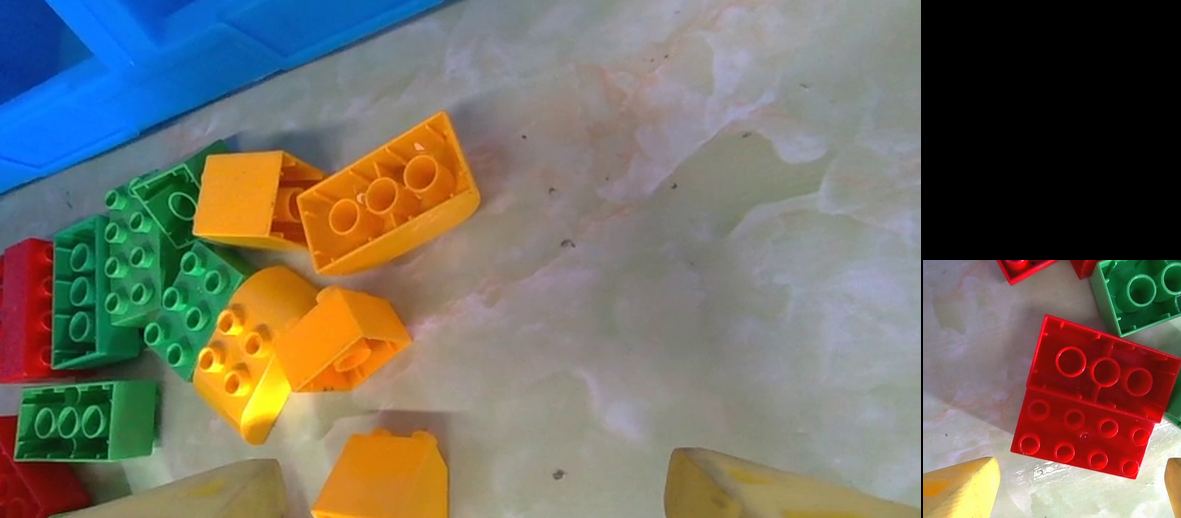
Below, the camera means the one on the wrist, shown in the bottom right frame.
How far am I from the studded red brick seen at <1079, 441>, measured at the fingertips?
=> 0.7 cm.
